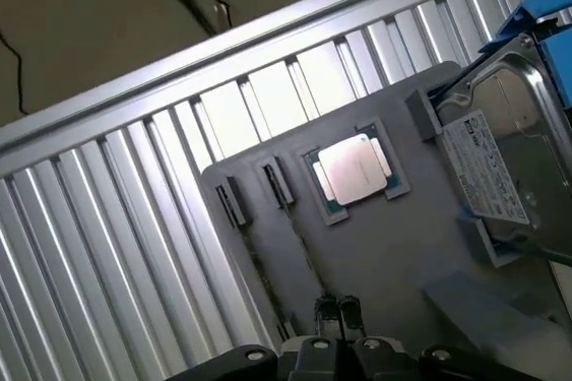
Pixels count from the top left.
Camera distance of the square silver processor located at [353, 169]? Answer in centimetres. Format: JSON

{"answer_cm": 27.6}

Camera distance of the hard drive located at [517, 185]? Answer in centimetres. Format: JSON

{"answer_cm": 18.8}

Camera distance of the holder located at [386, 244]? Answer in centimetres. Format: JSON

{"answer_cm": 28.9}

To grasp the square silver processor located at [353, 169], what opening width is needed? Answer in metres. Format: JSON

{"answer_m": 0.044}

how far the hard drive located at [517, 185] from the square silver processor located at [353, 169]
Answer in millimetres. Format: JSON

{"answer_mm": 112}

